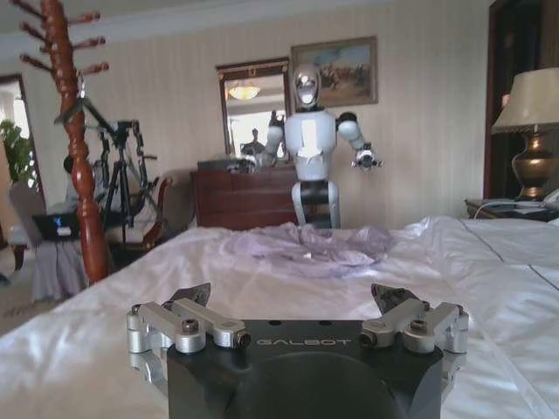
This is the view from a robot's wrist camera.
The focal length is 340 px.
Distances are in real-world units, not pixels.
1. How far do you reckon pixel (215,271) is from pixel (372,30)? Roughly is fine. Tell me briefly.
About 3.0 m apart.
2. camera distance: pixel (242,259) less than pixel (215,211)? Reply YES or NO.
YES
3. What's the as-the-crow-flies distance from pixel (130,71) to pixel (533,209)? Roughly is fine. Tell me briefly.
Straight line: 3.7 m.
